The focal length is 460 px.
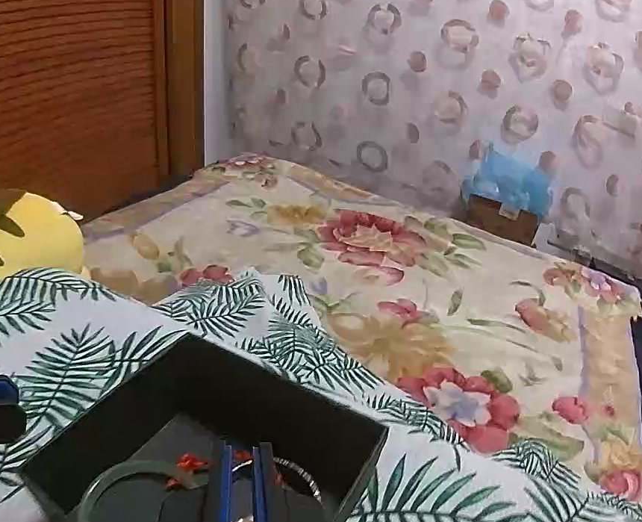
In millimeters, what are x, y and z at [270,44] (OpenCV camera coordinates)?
(-195, -1036, 2009)

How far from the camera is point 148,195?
1.221m

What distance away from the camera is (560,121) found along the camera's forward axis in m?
1.682

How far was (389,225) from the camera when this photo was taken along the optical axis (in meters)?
1.238

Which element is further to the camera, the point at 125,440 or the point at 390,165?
the point at 390,165

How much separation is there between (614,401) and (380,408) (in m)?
0.524

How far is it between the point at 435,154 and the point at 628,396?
4.602ft

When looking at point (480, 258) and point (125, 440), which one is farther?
point (480, 258)

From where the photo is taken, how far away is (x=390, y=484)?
24.1 cm

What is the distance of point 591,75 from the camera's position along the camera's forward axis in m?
1.539

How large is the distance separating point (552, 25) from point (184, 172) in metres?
1.567

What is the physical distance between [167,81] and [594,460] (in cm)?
137.3

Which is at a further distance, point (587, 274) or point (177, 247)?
point (587, 274)

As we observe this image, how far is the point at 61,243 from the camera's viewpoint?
65.8 centimetres

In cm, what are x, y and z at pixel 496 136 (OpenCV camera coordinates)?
(75.9, -55.0, 182.7)

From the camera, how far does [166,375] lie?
0.242 metres

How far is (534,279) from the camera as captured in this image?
1.093 meters

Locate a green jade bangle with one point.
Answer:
(101,486)
